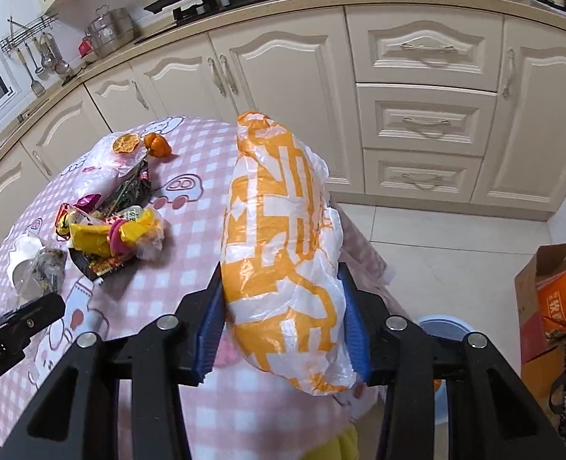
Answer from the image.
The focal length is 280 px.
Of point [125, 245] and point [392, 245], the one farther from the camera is point [392, 245].
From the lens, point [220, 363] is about 5.9 in away.
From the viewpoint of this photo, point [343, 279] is 4.2 in away.
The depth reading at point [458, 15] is 15.9 in.
